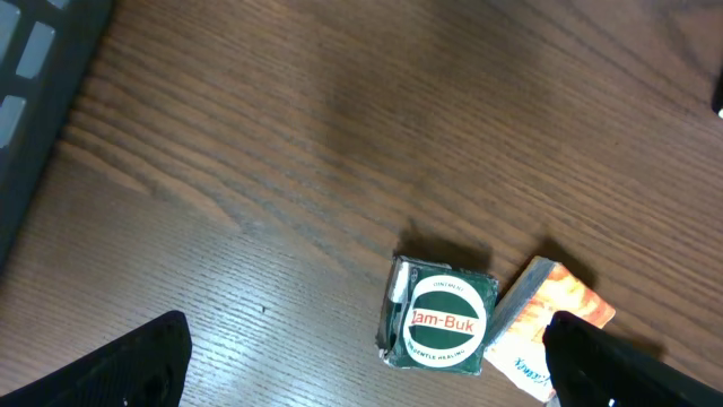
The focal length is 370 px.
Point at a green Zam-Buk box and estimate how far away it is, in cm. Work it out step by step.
Position in the image: (437, 309)
Opposite edges: (425, 368), (447, 264)
Span in the image = sqrt((447 - 425)**2 + (368 - 264)**2) = 106 px
Actual span ~ 6.2 cm
Depth = focal length * actual span / span in the image = 370 * 6.2 / 106 = 21.6 cm
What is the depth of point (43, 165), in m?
0.22
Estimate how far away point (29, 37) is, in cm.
18.0
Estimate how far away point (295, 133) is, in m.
0.23
